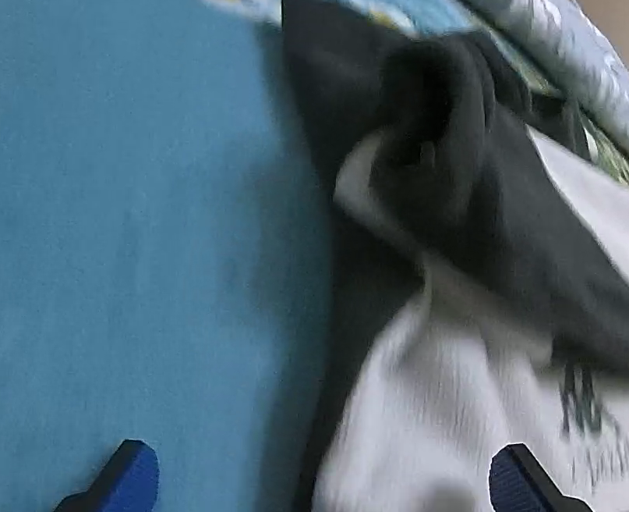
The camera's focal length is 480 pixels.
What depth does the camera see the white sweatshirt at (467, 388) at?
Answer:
The camera is 142 mm from the white sweatshirt at (467, 388).
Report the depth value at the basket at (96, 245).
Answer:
This photo doesn't show any basket.
